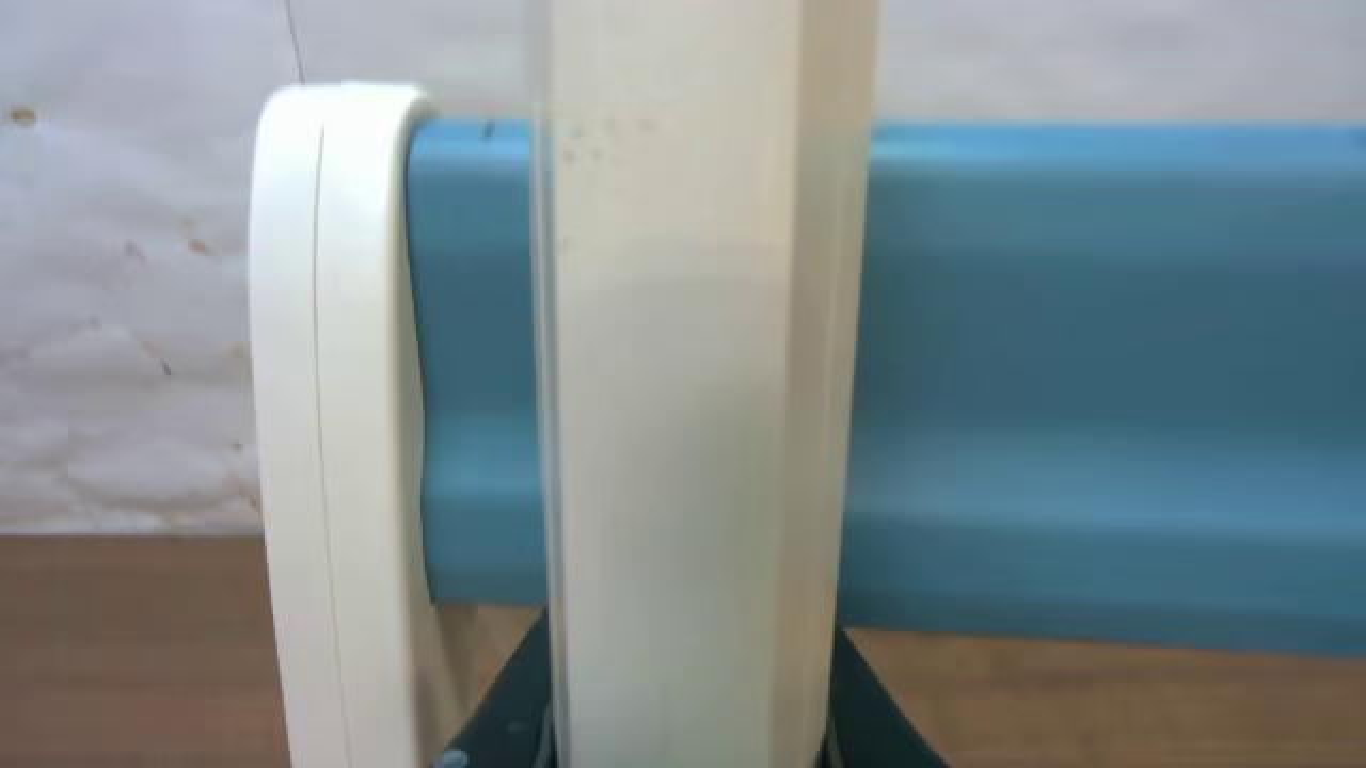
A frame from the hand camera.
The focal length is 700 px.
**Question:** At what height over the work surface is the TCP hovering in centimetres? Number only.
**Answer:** 21.5

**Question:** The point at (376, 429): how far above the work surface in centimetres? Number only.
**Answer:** 24.4

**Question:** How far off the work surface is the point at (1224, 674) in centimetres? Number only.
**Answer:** 0.0

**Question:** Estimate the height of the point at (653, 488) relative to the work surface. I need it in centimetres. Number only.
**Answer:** 25.6

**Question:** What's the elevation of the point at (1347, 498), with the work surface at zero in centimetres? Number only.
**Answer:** 23.7

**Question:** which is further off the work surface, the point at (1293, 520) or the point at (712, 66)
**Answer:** point at (712, 66)

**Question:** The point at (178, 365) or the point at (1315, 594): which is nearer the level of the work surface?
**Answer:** point at (178, 365)

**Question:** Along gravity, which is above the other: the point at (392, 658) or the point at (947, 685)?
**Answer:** point at (392, 658)

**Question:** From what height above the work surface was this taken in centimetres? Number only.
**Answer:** 28.8

